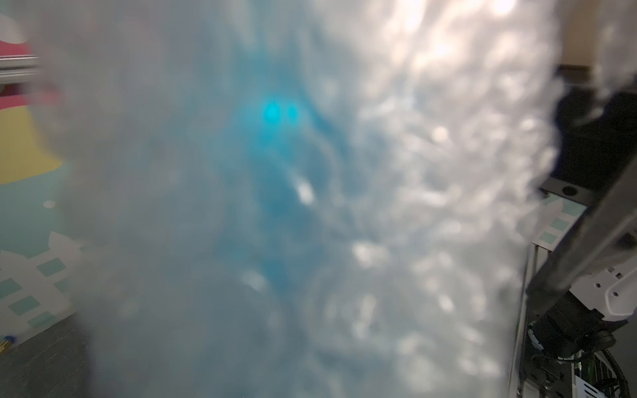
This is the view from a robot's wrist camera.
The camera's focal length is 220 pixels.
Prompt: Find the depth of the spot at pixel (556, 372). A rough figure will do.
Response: 387 mm

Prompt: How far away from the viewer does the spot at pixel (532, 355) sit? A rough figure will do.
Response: 408 mm

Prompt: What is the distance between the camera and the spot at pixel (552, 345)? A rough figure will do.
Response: 390 mm

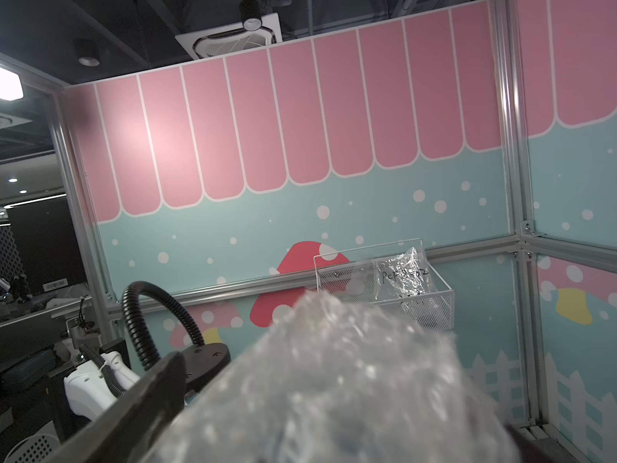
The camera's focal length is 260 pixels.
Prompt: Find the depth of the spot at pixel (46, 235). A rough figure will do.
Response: 671 mm

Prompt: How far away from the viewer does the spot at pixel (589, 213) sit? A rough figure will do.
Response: 485 mm

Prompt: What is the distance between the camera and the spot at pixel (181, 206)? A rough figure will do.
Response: 621 mm

